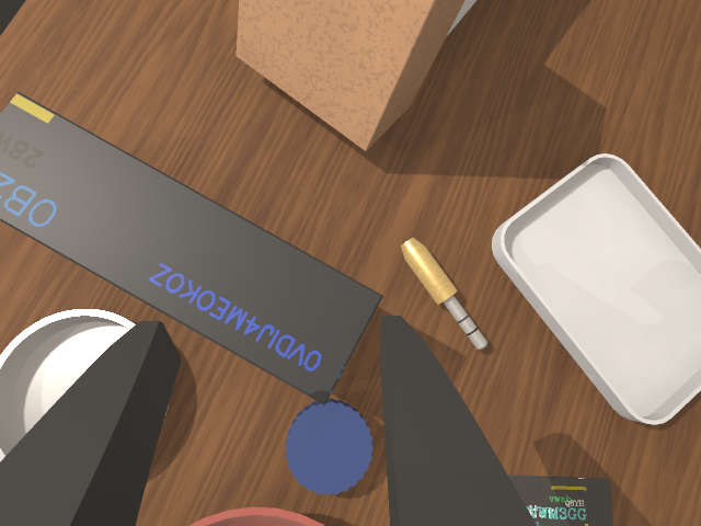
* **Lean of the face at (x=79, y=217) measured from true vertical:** 90 deg
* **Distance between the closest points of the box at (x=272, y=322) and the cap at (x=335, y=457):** 0.2 inches
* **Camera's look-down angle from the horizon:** 78 deg
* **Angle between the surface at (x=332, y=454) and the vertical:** 90 deg
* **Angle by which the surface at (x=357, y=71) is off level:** 70 deg
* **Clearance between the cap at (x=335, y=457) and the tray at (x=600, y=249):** 4.1 inches
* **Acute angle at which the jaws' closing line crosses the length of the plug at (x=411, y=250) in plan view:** 56 deg
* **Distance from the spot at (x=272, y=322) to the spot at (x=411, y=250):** 3.5 inches
